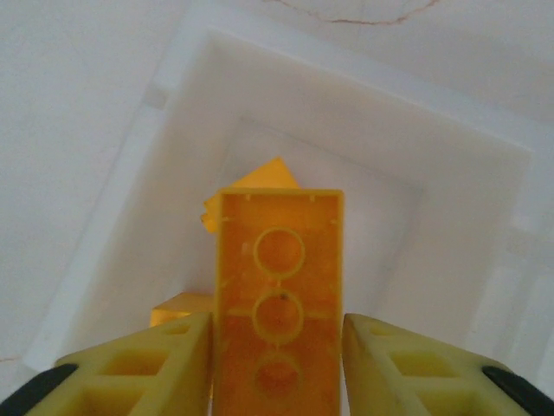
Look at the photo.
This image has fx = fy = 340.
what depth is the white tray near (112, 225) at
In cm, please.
9.9 cm

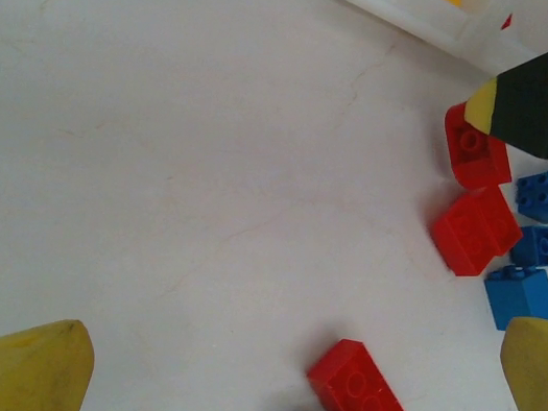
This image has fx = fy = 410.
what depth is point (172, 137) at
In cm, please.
22.0 cm

